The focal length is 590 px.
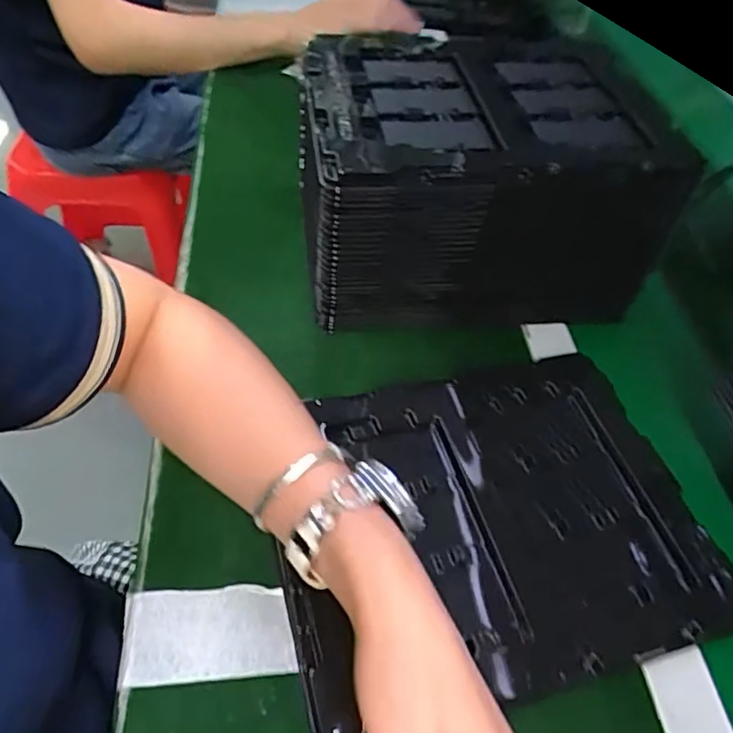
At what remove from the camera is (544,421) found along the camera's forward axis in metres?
0.447

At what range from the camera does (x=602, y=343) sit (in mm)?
535

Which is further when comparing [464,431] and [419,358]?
[419,358]

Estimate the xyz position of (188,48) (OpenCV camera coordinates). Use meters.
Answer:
(-0.224, -0.400, 0.748)

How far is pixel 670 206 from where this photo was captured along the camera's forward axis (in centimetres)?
44.3

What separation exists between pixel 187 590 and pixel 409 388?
0.662 ft

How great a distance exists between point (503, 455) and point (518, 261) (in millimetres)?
157

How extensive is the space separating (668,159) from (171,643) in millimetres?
444

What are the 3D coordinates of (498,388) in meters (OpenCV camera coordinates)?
(0.102, 0.017, 0.460)

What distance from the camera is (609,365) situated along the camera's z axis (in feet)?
1.770

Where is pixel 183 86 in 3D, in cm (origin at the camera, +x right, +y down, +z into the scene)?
(-31.0, -47.4, 100.7)

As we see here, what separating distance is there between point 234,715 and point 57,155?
3.354 feet

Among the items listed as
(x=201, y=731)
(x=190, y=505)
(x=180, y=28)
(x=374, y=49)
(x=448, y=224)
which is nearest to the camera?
(x=201, y=731)

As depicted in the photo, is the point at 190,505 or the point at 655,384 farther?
the point at 655,384

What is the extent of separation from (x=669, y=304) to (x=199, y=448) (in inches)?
15.77

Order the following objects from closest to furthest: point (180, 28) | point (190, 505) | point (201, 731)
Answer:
1. point (201, 731)
2. point (190, 505)
3. point (180, 28)

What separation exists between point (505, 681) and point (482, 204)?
12.00 inches

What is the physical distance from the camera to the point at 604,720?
13.12 inches

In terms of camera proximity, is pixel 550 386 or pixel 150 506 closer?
pixel 150 506

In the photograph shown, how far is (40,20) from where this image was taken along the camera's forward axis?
0.761 m

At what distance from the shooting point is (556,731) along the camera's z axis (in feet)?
1.066

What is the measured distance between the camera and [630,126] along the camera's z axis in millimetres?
440

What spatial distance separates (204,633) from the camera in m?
0.344
